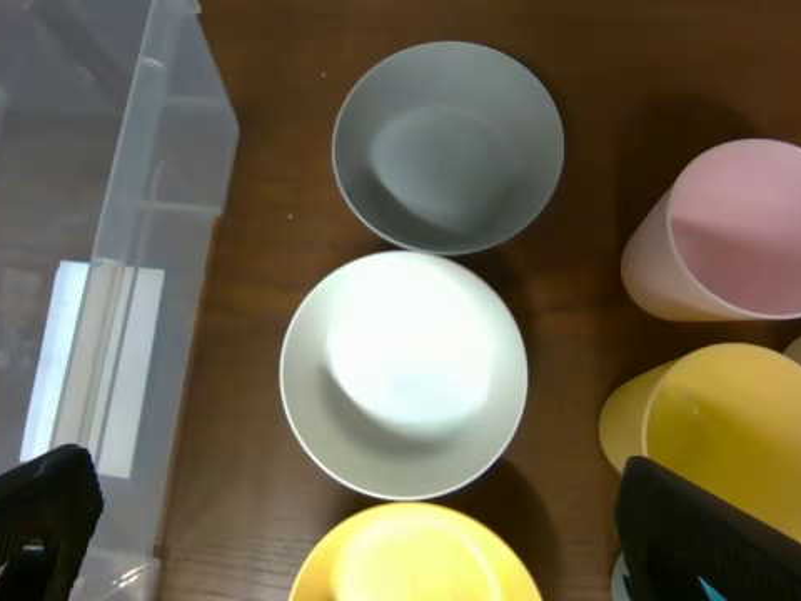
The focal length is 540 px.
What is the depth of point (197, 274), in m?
0.324
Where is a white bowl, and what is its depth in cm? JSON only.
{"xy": [403, 376], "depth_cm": 30.3}
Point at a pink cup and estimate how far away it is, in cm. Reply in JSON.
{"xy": [746, 226], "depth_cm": 27.0}
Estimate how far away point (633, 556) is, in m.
0.087
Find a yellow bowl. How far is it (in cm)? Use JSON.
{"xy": [414, 560], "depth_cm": 28.6}
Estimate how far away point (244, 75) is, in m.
0.354
